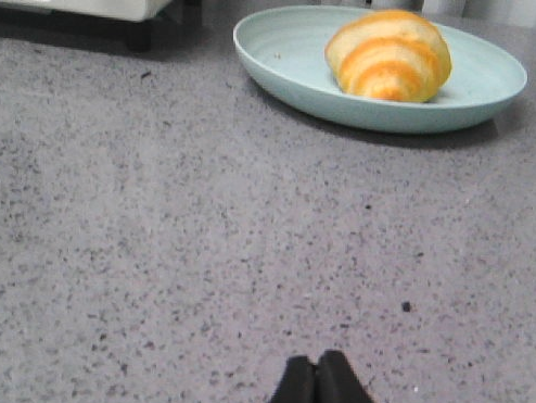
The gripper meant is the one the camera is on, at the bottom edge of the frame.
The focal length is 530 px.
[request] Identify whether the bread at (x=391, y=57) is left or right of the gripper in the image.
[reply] Right!
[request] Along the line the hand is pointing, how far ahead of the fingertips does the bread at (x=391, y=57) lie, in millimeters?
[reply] Around 245 millimeters to go.
